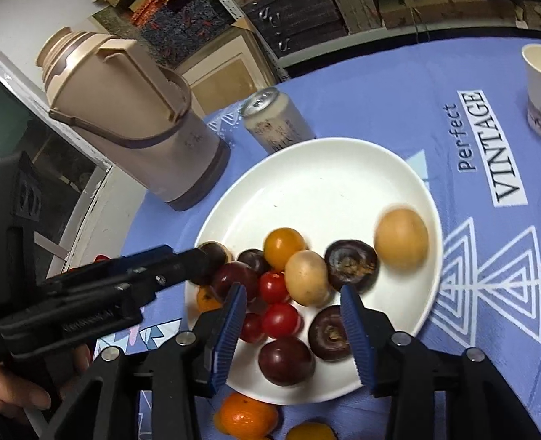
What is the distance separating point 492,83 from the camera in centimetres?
20.2

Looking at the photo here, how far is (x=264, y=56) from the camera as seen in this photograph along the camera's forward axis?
3.581 feet

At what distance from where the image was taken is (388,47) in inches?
35.11

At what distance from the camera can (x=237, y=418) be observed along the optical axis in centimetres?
15.4

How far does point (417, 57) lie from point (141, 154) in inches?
17.56

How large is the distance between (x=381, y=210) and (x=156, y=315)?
1.105 feet

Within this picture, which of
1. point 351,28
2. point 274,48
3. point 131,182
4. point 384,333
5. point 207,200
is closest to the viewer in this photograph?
point 384,333

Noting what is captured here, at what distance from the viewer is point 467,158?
0.193 meters

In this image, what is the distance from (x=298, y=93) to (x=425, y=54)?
0.757 feet

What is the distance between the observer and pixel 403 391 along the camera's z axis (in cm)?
4.6

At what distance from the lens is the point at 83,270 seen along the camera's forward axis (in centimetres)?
15.9

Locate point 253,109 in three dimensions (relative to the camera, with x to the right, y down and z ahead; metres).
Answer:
(-0.022, -0.129, 0.283)

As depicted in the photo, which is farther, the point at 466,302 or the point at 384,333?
the point at 466,302

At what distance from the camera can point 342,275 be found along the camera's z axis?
18.9 centimetres

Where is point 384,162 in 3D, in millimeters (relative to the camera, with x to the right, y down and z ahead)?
(103, -53, 216)

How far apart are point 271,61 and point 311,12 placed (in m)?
0.338

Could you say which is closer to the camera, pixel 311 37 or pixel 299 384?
pixel 299 384
